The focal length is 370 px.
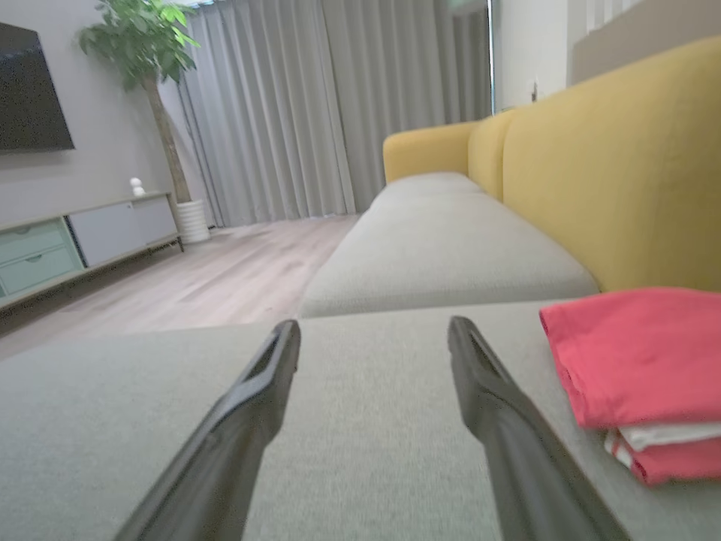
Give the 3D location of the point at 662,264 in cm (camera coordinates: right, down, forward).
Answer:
(45.2, -1.0, 53.4)

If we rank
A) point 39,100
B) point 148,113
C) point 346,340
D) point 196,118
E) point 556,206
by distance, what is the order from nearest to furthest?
point 346,340
point 556,206
point 39,100
point 148,113
point 196,118

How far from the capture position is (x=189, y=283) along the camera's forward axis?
7.032ft

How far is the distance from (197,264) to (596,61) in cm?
246.3

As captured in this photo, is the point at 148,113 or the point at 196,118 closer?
the point at 148,113

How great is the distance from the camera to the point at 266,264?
234.1 cm

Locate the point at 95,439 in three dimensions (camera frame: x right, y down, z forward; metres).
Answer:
(-0.225, 0.143, 0.303)

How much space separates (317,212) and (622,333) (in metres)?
3.749

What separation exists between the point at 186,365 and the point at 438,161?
102.90 inches

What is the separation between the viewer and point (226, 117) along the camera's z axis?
3793 millimetres

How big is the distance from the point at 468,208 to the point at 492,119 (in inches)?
39.21

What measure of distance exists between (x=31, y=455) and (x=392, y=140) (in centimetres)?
283.4

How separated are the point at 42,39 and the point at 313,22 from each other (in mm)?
2037

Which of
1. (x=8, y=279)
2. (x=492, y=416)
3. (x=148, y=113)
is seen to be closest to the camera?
(x=492, y=416)

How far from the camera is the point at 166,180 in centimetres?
344.4

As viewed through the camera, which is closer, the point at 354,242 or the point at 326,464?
the point at 326,464

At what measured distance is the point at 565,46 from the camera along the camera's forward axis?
1.568 metres

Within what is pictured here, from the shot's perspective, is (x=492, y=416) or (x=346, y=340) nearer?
(x=492, y=416)

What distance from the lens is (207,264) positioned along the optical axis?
257.7 cm

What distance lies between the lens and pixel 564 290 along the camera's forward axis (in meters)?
0.607

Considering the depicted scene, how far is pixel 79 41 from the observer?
106.91 inches

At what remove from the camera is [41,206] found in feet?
7.576

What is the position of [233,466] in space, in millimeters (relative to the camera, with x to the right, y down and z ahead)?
(-22, 34, 63)
